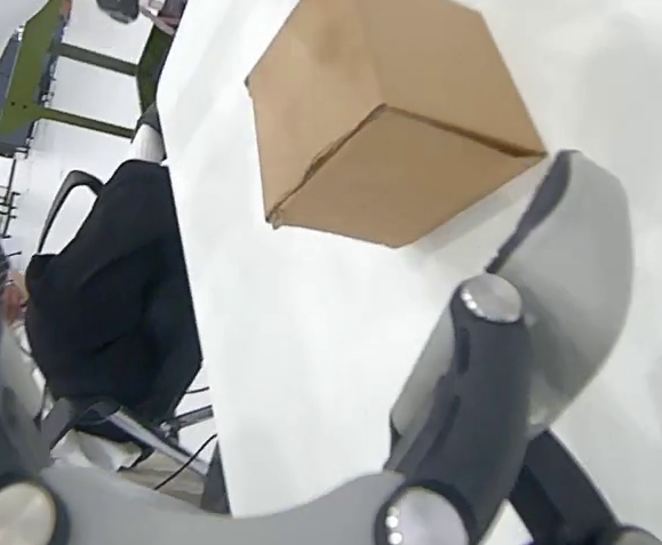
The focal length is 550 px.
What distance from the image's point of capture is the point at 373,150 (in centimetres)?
19.3

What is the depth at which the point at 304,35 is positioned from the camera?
0.21m

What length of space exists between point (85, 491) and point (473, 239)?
0.20 m

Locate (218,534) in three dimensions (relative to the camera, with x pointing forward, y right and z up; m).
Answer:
(0.066, -0.013, -0.029)

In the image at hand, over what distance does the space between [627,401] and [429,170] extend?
9.8 centimetres

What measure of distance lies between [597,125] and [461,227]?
0.07 m

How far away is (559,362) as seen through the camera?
0.289 feet

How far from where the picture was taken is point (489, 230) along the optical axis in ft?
0.78

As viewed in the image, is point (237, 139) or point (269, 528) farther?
point (237, 139)

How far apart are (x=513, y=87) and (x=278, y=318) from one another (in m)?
0.22

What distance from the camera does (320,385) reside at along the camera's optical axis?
0.34 meters

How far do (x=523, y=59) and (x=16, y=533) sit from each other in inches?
9.18

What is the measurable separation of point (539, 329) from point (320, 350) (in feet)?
0.83

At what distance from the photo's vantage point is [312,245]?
1.156ft

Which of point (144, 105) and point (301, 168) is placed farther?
point (144, 105)

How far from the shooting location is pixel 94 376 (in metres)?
0.73

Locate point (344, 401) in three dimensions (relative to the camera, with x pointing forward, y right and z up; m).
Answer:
(0.317, 0.006, -0.067)

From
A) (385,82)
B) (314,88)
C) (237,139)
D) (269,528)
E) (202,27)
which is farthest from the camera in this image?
(202,27)

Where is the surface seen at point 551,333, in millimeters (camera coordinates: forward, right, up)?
(88, 32, -8)

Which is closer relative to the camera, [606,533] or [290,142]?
[606,533]

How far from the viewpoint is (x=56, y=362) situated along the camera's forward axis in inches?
27.09

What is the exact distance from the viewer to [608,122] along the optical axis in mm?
196

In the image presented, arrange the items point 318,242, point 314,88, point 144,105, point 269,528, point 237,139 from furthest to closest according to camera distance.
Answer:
point 144,105 > point 237,139 > point 318,242 > point 314,88 > point 269,528
